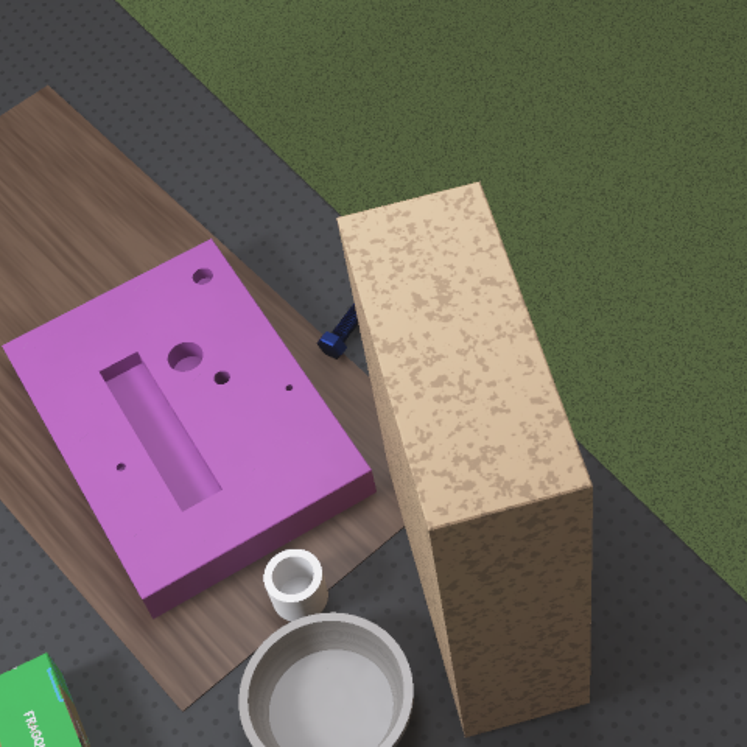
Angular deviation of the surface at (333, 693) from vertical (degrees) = 90
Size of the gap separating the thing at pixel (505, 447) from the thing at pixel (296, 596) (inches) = 1.9
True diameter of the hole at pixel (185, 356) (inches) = 0.8
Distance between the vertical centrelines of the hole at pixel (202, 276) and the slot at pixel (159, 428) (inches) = 4.2
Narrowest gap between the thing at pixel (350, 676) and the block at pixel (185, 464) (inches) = 2.1
